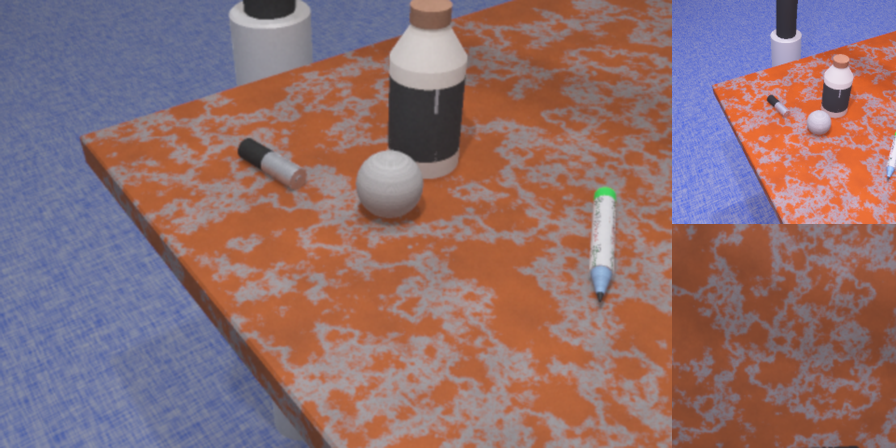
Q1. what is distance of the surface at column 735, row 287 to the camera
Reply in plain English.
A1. It's roughly 41 cm from the lens.

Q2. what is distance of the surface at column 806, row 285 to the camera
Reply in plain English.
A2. It's roughly 41 cm from the lens.

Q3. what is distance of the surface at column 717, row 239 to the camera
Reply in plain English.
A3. It's roughly 39 cm from the lens.

